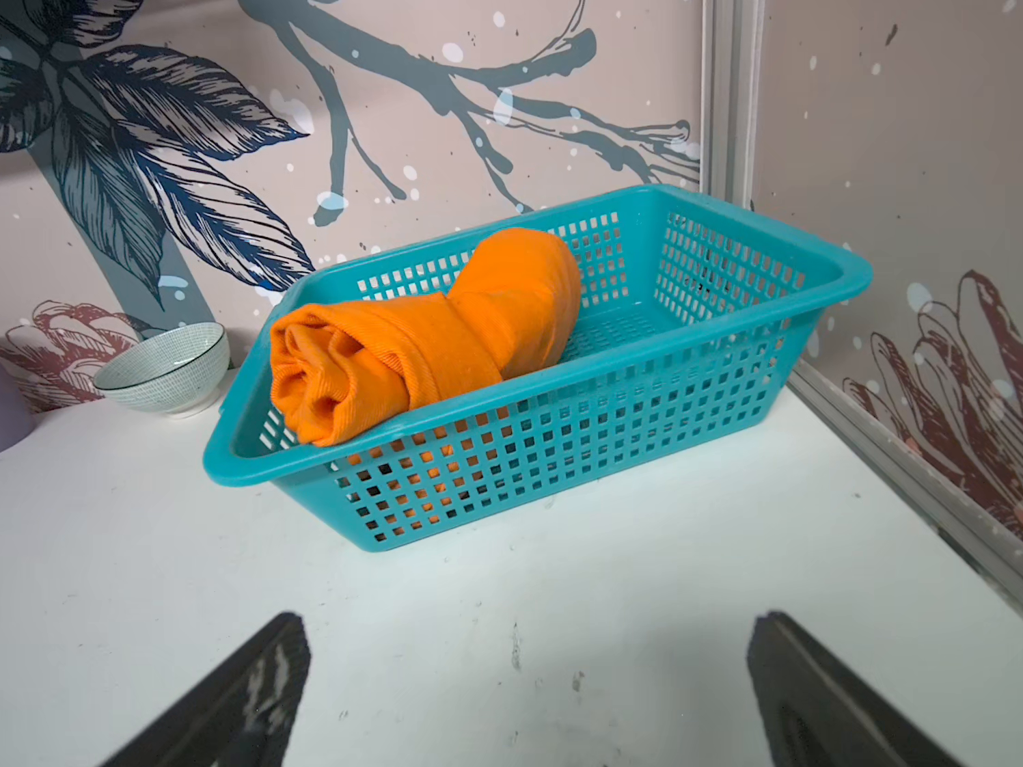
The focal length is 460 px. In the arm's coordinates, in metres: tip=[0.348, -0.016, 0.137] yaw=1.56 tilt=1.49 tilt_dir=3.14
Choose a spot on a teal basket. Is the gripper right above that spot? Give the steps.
Teal basket: at (577, 448)
Where the gripper would land: below the image
Gap right in the image ≈ 0.018 m
Gap up in the image ≈ 0.158 m
Image right, in the arm's axes = (cos(yaw), sin(yaw)) = (cos(1.56), sin(1.56)) = (0.011, 1.000)
Image up, in the arm's axes = (-sin(yaw), cos(yaw)) = (-1.000, 0.011)
Move = gap right · image right + gap up · image up = 0.018 · (0.011, 1.000) + 0.158 · (-1.000, 0.011) = (-0.158, 0.020) m
Goal = tip + move = (0.348, -0.016) + (-0.158, 0.020) = (0.190, 0.004) m
Length of the move = √((-0.158)² + 0.020²) = 0.159 m
Lined up (within 0.02 m)? 0.159 ≥ 0.02, so no
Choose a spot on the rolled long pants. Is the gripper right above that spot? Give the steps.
Rolled long pants: at (421, 343)
Where the gripper would land: below the image
Gap right in the image ≈ -0.053 m
Gap up in the image ≈ 0.142 m
Image right, in the arm's axes = (cos(yaw), sin(yaw)) = (cos(1.56), sin(1.56)) = (0.011, 1.000)
Image up, in the arm's axes = (-sin(yaw), cos(yaw)) = (-1.000, 0.011)
Move = gap right · image right + gap up · image up = -0.053 · (0.011, 1.000) + 0.142 · (-1.000, 0.011) = (-0.143, -0.051) m
Goal = tip + move = (0.348, -0.016) + (-0.143, -0.051) = (0.205, -0.067) m
Length of the move = √((-0.143)² + (-0.051)²) = 0.152 m
Lined up (within 0.02 m)? 0.152 ≥ 0.02, so no
